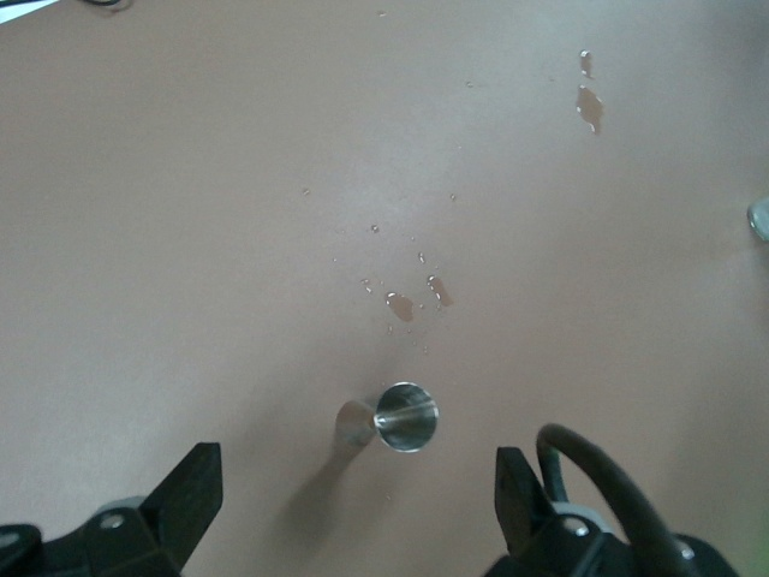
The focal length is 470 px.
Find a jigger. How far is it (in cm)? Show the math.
Pixel: (393, 426)
Opposite edges: (384, 442), (391, 386)
Span in the image = sqrt((391 - 384)^2 + (442 - 386)^2) = 56 px
Actual span: about 3.9 cm
Depth = focal length * actual span / span in the image = 470 * 3.9 / 56 = 32.7 cm
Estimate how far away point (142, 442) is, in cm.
36.6
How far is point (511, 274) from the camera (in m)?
0.547
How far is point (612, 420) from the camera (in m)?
0.539
